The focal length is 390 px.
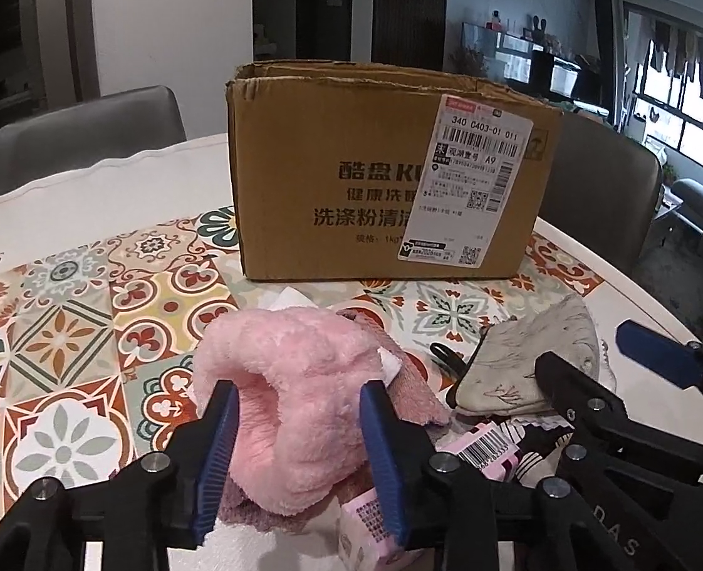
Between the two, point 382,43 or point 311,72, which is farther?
point 382,43

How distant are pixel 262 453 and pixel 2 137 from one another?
28.11 inches

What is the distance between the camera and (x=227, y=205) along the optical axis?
39.1 centimetres

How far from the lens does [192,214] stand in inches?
14.74

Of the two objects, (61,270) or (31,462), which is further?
(61,270)

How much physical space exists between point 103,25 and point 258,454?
1.438m

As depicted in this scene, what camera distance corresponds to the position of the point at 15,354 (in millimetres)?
197

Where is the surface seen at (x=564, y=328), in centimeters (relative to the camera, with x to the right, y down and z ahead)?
(11.4, 2.2, 18.1)

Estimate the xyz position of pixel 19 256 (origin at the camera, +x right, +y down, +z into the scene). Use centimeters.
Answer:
(-34.4, -3.3, 29.2)

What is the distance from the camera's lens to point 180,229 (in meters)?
0.347

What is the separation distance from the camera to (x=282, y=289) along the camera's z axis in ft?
0.934

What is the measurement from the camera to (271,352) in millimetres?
118

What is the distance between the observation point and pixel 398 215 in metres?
0.265

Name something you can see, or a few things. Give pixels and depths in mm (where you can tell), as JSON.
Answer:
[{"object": "pink barcode-labelled packet", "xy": [385, 538]}, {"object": "fluffy pink headband", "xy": [297, 400], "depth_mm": 113}, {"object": "cardboard box", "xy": [385, 180], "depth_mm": 246}]

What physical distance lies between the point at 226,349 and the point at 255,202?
0.454ft

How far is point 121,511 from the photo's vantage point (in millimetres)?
55

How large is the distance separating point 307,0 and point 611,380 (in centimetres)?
360.6

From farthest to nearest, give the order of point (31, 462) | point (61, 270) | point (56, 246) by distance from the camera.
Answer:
point (56, 246) → point (61, 270) → point (31, 462)
